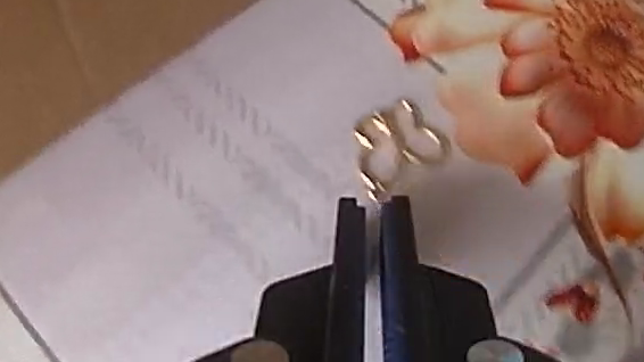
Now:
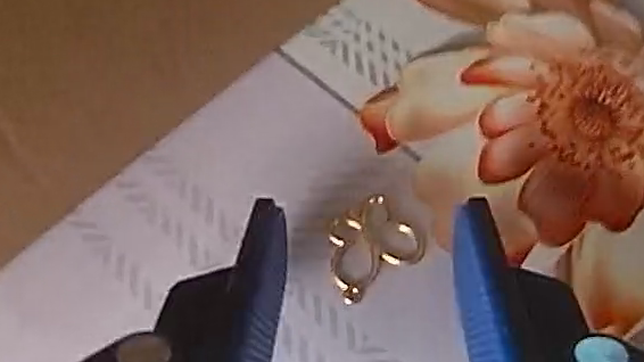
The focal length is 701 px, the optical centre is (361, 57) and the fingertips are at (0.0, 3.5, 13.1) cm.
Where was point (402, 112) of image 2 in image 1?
[428, 28]
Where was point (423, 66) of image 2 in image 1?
out of view
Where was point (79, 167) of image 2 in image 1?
[122, 60]
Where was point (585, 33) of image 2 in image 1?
out of view
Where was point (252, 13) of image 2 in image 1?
out of view
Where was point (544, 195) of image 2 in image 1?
[561, 112]
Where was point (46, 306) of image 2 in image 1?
[76, 192]
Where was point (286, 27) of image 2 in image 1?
out of view
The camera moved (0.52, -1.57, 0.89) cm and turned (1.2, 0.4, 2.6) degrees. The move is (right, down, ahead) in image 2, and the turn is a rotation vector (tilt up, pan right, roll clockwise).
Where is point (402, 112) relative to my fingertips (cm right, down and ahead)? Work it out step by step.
Match in image 1: (428, 28)
Lens distortion: small
With the camera's turn undone = (428, 28) rotated by (-1.2, -0.4, -2.6) degrees = (422, 40)
Shift in y = 40 - 112 = -72 px
Pixels from centre = 40 - 57 = -17 px
Depth = (focal length * move down - pixels from centre * move ahead) / shift = (701 * (-1.57) - (-17) * 0.89) / (-72) = (-1100.57 - (-15.13)) / (-72) = -1085.44 / (-72) = 15.1 cm
Right of the camera = (x - centre x) * depth / focal length = (402 - 361) * 15.1 / 701 = 0.9 cm
Down from the camera = (y - centre y) * depth / focal length = (112 - 57) * 15.1 / 701 = 1.2 cm
From the fingertips = (right, down, depth) - fingertips = (0.9, 1.2, 15.1) - (0.0, 3.5, 13.1) = (0.9, -2.3, 2.0) cm
Between the fingers? no
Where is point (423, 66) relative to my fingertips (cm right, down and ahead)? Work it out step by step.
Match in image 1: out of view, so can't triangulate
Estimated depth: about 15.9 cm
Right of the camera = (x - centre x) * depth / focal length = (423 - 361) * 15.9 / 701 = 1.4 cm
Down from the camera = (y - centre y) * depth / focal length = (66 - 57) * 15.9 / 701 = 0.2 cm
From the fingertips = (right, down, depth) - fingertips = (1.4, 0.2, 15.9) - (0.0, 3.5, 13.1) = (1.4, -3.3, 2.8) cm
Between the fingers? no
